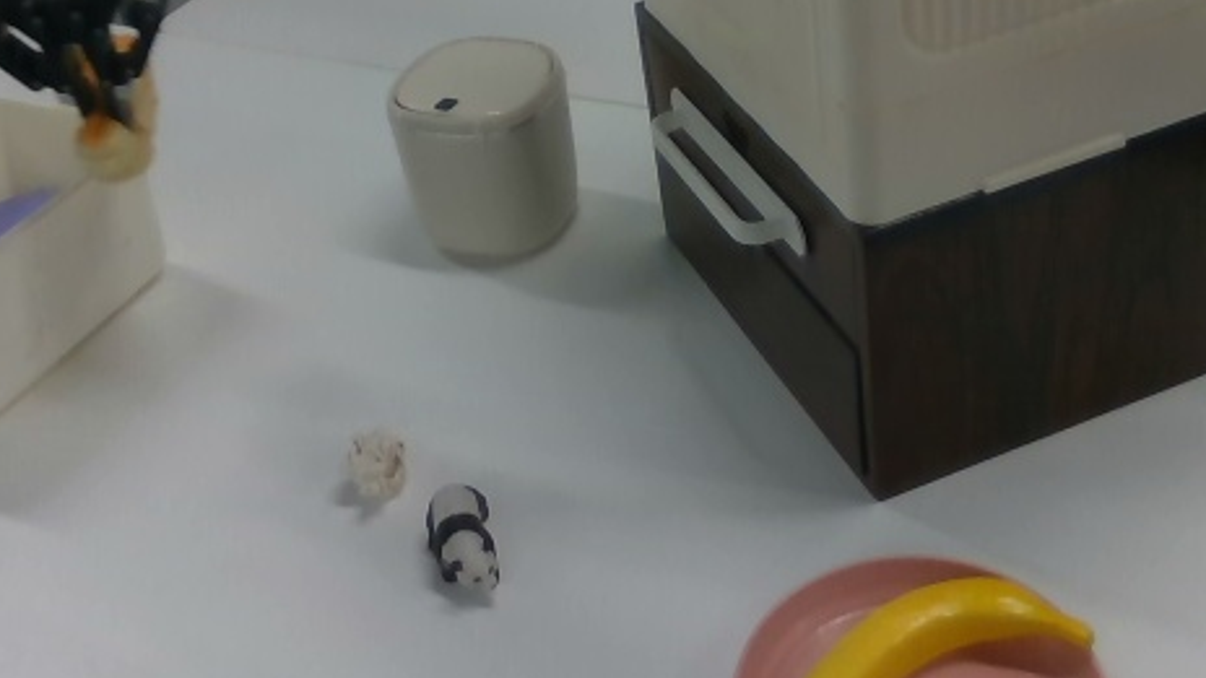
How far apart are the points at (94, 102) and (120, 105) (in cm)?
2.1
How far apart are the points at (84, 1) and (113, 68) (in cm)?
5.4
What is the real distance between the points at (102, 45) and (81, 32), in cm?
1.7
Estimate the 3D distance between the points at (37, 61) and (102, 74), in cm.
5.1
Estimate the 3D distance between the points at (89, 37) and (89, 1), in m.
0.025
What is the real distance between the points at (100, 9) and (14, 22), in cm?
5.7
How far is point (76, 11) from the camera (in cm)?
102.5
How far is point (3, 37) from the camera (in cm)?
104.7
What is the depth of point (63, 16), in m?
1.036
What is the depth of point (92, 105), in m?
1.089
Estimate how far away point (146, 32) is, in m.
1.047
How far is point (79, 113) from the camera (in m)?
1.090
